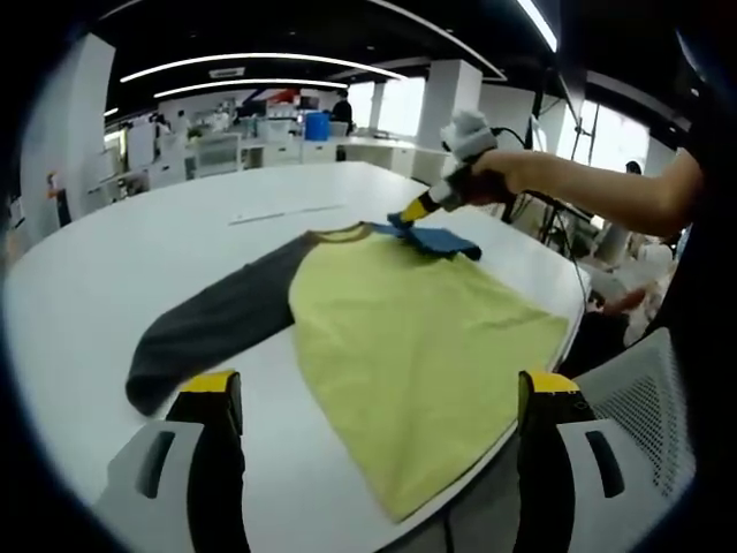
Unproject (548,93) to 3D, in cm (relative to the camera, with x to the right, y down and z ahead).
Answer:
(326.6, -340.6, 286.1)

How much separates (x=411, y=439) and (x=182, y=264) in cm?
41.8

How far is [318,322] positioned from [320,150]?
98.27 inches

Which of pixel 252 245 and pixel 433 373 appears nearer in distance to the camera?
pixel 433 373

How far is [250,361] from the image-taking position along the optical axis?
214mm

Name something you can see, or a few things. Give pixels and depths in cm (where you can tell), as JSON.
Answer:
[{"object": "dark grey sleeve", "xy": [202, 328], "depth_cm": 22.2}, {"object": "white table", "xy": [138, 254]}]

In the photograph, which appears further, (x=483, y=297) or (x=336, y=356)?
(x=483, y=297)

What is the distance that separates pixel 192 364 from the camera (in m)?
0.182

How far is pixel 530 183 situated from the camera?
10.48 inches

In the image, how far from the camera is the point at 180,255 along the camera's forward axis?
336 mm

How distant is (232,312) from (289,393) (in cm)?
13.0

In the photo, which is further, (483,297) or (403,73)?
(403,73)

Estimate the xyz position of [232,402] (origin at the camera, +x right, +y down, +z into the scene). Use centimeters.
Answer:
(-5.9, 5.3, 7.5)

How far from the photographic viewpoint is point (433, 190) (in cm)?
33.1

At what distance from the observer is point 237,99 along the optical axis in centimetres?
436.1

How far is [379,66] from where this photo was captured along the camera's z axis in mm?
4405

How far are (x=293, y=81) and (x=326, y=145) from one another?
4920 mm

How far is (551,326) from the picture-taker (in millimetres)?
310
